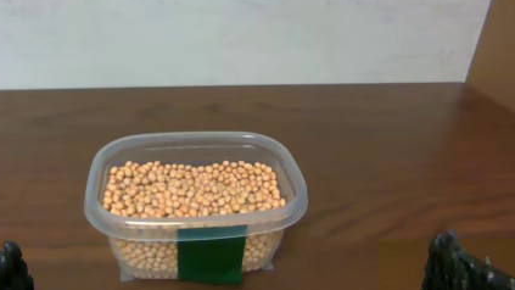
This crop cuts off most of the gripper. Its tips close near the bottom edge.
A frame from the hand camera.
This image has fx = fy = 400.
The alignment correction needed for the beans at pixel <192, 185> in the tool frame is 2.2 cm to the left and 8.9 cm down.
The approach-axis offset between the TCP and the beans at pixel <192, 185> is 20.0 cm.
